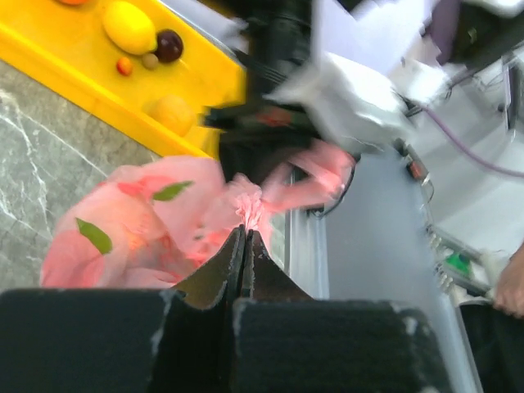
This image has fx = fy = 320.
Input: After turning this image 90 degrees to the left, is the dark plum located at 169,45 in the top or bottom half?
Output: bottom
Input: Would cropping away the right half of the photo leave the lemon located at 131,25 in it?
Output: yes
